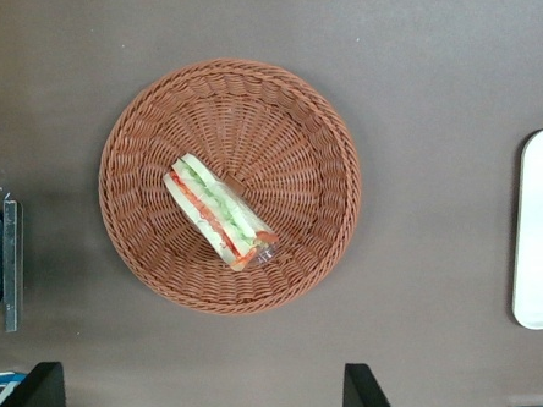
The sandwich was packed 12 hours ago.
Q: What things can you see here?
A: There is a wrapped sandwich in a round woven basket on a grey surface, with a white object at the right edge, a clear-edged object at the left edge, a bit of something blue and white in the bottom left corner, and two dark gripper fingers at the bottom.
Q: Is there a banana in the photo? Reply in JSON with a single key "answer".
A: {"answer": "no"}
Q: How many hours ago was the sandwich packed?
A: The sandwich was packed 12 hours ago.
Q: Which one's nearer, the spot at (281, 399) or the spot at (99, 38)?
A: The spot at (99, 38).
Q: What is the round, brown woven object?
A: A wicker basket
